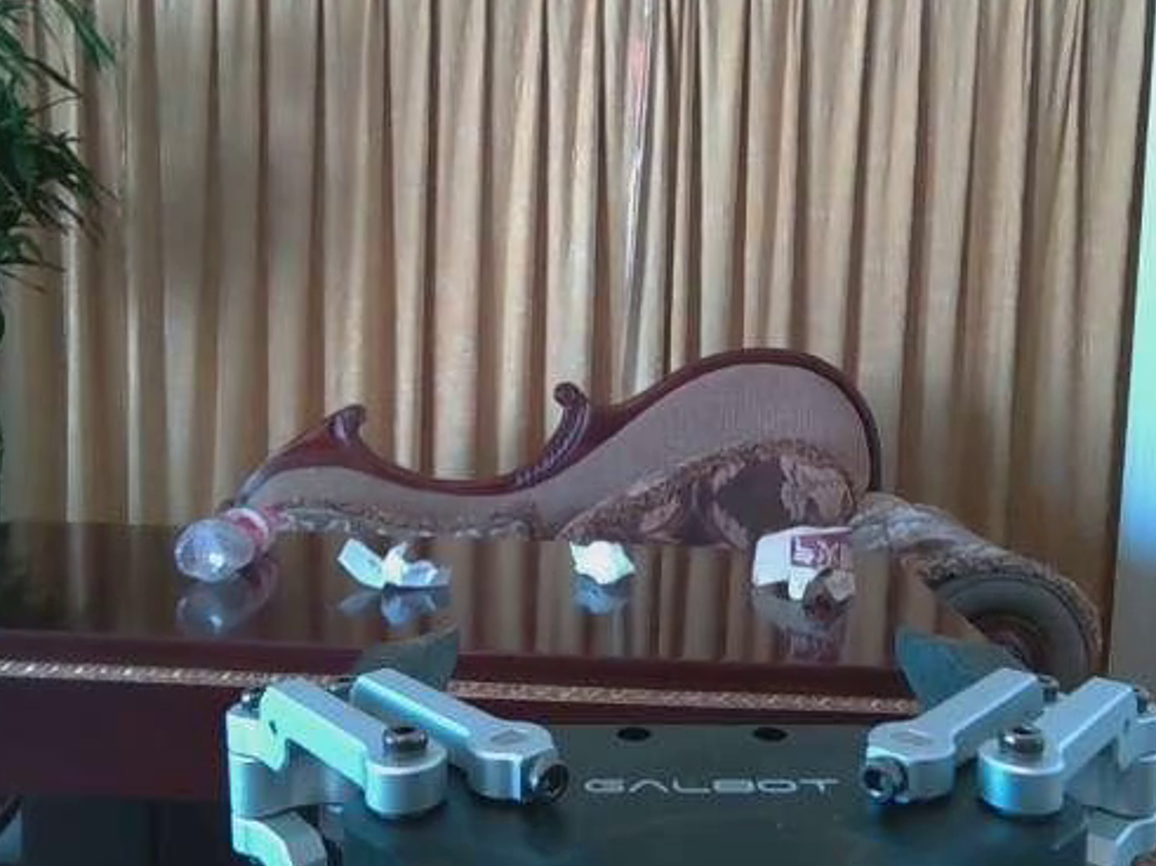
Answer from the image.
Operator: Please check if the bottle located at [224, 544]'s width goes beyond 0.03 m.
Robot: Yes.
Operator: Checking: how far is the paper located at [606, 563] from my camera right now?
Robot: Approximately 1.005 m.
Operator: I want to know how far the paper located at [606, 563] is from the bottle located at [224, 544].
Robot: Approximately 0.400 m.
